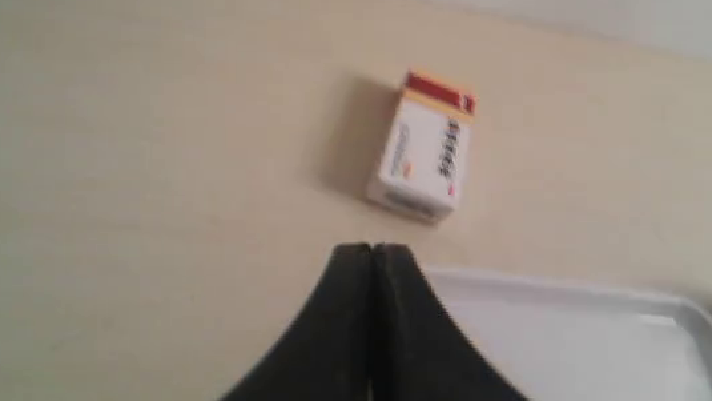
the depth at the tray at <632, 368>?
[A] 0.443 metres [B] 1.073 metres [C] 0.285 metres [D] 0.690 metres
[A]
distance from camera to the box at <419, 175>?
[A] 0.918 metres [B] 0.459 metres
[B]
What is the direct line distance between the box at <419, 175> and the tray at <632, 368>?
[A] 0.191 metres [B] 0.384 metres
[A]
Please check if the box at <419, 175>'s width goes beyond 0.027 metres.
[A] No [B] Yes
[B]
